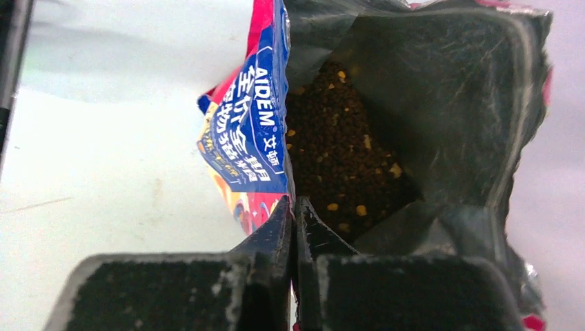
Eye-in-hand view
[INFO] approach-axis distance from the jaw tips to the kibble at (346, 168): 0.121 metres.
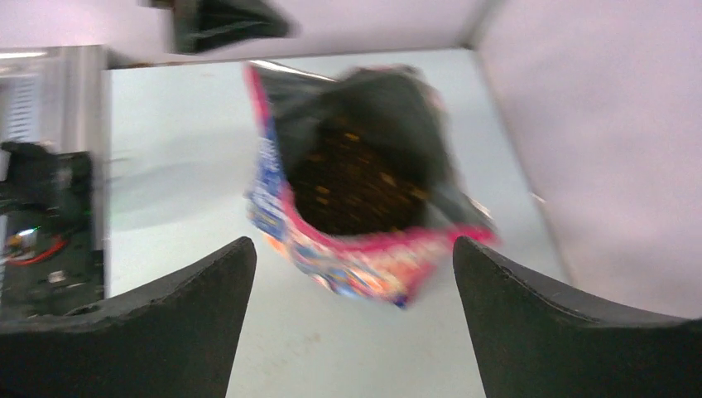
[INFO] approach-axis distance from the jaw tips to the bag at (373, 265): 0.071 metres.
